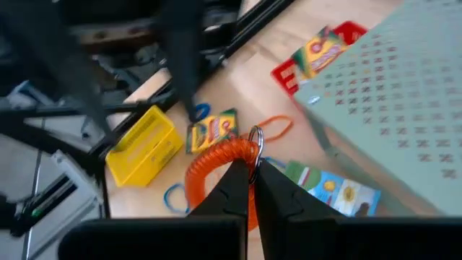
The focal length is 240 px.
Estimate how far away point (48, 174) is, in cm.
241.2
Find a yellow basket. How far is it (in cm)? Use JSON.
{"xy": [151, 152], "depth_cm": 44.6}
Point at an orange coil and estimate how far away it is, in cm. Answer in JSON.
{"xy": [236, 148], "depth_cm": 10.4}
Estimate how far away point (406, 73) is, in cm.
20.5
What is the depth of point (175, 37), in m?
0.136
